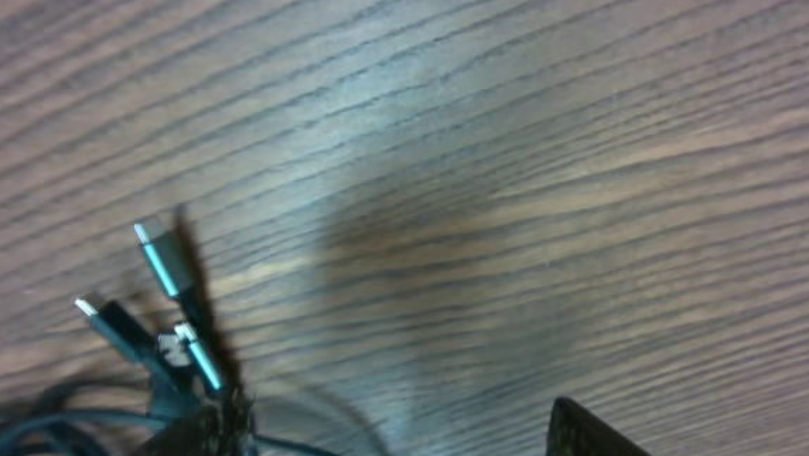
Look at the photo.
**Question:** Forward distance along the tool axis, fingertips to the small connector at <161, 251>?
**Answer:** ~8.3 centimeters

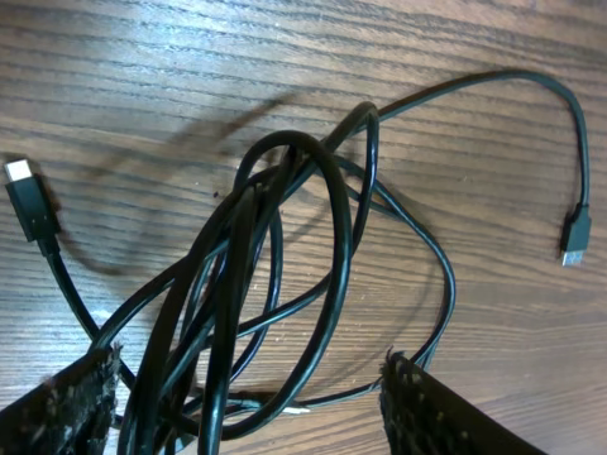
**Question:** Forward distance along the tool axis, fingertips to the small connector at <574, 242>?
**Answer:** ~18.0 centimeters

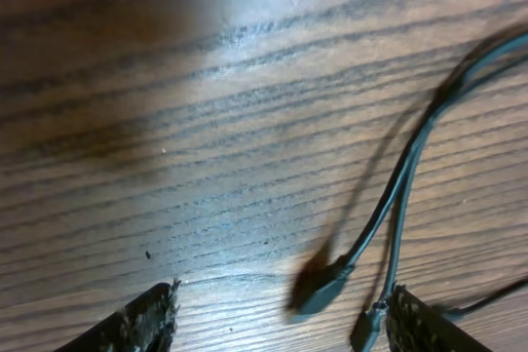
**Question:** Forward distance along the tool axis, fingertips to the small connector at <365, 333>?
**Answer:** ~6.2 centimeters

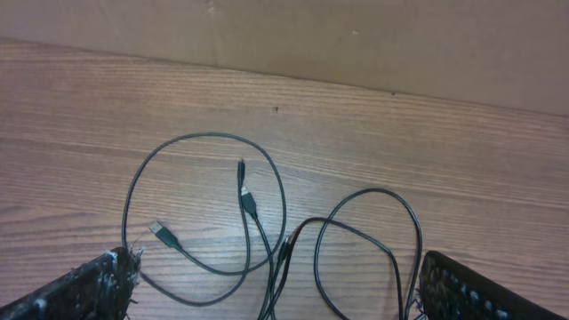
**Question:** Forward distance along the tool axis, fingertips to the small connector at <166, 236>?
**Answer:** ~22.7 centimeters

